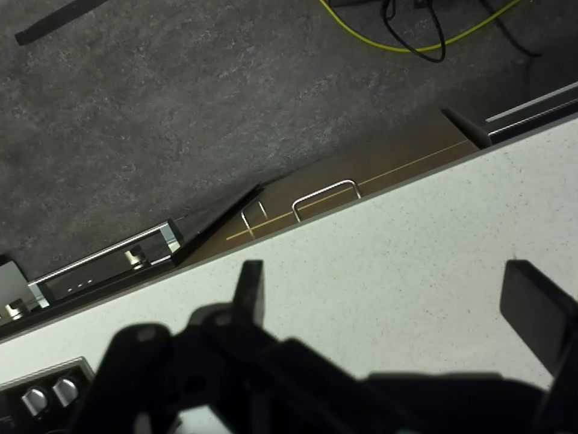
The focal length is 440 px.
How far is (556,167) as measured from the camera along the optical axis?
48.4cm

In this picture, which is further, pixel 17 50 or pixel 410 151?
pixel 17 50

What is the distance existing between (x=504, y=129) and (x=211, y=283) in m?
0.443

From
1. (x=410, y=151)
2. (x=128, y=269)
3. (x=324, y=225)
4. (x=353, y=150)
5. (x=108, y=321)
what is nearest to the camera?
(x=324, y=225)

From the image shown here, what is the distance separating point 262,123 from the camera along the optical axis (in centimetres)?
150.9

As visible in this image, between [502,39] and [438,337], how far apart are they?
1037mm

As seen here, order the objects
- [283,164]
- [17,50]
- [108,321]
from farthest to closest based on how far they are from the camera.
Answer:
[17,50], [283,164], [108,321]

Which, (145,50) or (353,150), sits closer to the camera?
(353,150)

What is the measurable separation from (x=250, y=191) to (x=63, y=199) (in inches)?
38.21

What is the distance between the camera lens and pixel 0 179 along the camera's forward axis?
186.6cm

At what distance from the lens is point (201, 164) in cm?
161.2

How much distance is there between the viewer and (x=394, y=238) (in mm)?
554

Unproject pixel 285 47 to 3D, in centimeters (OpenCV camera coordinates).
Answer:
(-1.2, -54.4, 141.8)

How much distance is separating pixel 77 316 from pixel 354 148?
2.980 ft

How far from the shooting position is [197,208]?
1.672m

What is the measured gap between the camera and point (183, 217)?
66.80 inches

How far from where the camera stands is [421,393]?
0.091 m

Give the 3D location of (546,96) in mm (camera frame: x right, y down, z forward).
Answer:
(356, -166, 605)

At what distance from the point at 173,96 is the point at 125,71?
0.199 metres

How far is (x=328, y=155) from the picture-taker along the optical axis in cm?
148.3

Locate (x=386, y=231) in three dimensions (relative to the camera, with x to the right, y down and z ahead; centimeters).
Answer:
(12.2, 1.9, 55.4)

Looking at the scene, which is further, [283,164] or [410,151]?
[283,164]

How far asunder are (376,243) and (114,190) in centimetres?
143.1
